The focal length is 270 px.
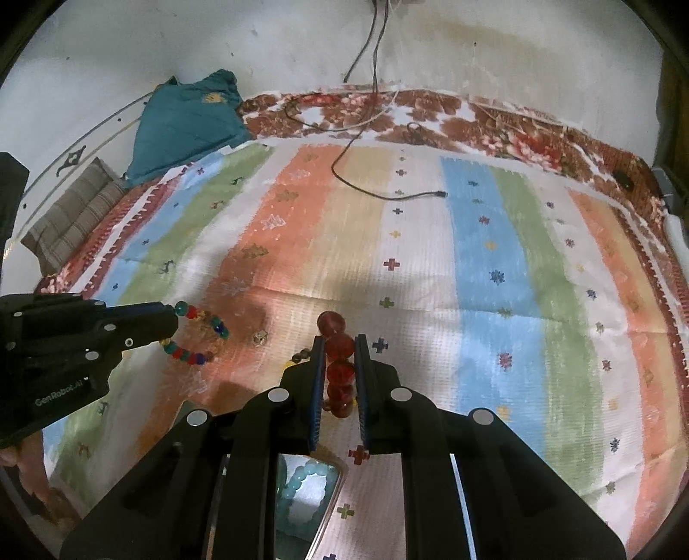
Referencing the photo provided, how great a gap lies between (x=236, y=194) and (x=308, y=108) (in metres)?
0.444

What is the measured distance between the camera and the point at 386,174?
0.459m

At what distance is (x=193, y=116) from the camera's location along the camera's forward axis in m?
0.604

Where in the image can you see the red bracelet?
(338,366)

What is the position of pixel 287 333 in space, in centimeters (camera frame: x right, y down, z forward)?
(-6.1, 5.6, 28.2)

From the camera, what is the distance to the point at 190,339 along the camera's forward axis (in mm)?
274

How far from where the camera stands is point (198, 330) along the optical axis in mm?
283

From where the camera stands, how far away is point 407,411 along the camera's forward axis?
2.74 inches

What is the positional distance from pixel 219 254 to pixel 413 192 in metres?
0.326

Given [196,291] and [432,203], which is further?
[432,203]

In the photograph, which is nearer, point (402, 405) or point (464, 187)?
point (402, 405)

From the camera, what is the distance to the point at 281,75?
72.5cm

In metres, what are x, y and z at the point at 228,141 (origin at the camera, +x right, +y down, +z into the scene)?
(-0.317, -0.386, 0.606)

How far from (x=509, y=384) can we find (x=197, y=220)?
20.78 inches

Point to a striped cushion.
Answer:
(73, 216)

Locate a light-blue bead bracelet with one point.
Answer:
(304,485)

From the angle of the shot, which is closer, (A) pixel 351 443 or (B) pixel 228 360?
(A) pixel 351 443

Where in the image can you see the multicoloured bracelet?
(196, 340)

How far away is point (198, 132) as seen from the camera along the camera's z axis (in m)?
0.592

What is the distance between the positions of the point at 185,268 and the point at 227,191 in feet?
0.661

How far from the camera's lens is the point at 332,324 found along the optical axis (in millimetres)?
128
